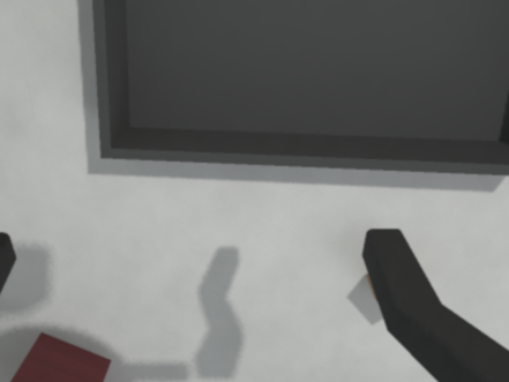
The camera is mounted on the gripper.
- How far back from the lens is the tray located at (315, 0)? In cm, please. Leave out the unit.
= 23
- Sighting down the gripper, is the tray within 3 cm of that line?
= Nope.
